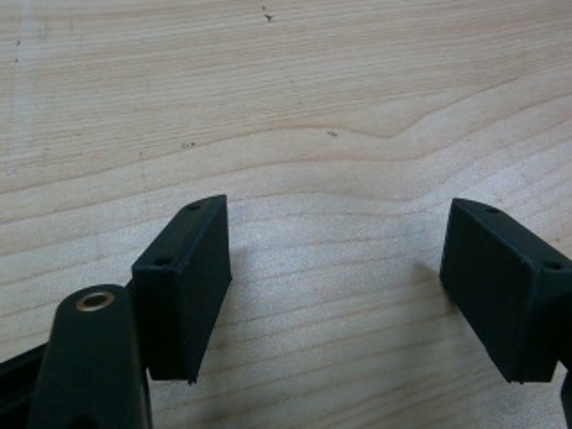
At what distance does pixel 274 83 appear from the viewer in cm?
14.3

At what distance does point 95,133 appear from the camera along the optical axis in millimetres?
134

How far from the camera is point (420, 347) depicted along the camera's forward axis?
0.318ft

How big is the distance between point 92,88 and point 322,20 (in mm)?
94

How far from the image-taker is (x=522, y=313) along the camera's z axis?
66 millimetres

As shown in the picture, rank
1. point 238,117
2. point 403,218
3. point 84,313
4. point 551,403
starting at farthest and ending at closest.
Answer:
1. point 238,117
2. point 403,218
3. point 551,403
4. point 84,313

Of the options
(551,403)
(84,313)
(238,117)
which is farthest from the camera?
(238,117)

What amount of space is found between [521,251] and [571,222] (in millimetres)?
63

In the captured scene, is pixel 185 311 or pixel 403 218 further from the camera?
pixel 403 218

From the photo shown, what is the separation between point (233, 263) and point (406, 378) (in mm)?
54

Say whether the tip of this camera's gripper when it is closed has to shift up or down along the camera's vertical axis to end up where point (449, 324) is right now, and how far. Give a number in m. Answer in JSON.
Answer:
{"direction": "down", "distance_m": 0.021}

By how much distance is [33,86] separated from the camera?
5.72 inches

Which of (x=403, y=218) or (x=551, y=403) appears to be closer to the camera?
(x=551, y=403)

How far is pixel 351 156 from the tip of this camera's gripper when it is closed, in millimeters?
30

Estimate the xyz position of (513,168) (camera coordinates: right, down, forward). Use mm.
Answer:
(74, -15, 122)

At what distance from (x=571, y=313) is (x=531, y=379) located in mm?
15

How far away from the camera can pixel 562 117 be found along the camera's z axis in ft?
0.433

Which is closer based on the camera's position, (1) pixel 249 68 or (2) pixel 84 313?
(2) pixel 84 313

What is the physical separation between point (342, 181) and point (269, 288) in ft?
0.134

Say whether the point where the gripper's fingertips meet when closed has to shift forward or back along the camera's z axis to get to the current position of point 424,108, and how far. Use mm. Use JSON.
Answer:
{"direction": "forward", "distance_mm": 22}

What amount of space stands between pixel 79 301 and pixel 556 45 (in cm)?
18.5

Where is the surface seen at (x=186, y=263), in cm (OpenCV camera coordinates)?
(-1.7, 0.9, 6.9)

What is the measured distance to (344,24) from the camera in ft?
0.519

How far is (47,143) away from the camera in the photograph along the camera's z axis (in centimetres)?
13.2

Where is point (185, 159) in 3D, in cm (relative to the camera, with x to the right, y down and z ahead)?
(-3.3, -1.8, 12.7)

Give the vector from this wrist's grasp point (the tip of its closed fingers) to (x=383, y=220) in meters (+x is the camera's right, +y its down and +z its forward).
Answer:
(0.015, -0.006, 0.001)

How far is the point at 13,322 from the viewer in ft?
0.341
